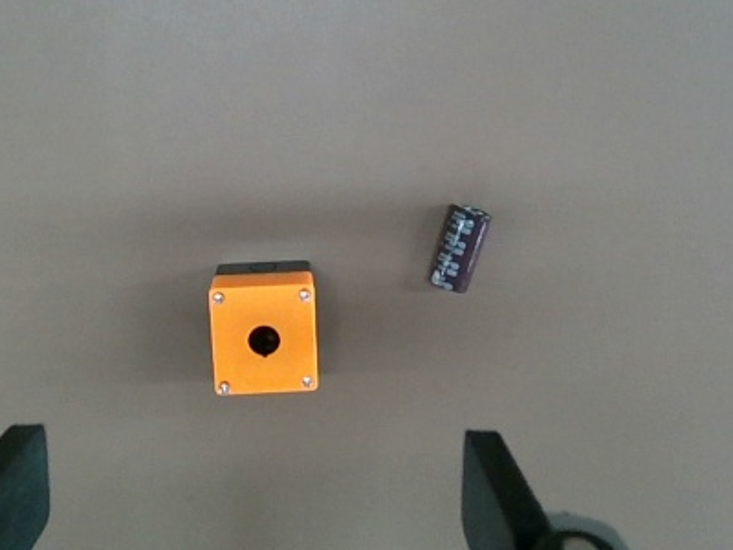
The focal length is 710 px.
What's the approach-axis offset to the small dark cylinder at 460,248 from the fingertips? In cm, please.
Approx. 35.7 centimeters.
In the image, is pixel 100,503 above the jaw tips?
No.
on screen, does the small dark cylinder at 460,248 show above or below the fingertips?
Above.
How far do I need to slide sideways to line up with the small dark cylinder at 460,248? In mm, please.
126 millimeters to the right.
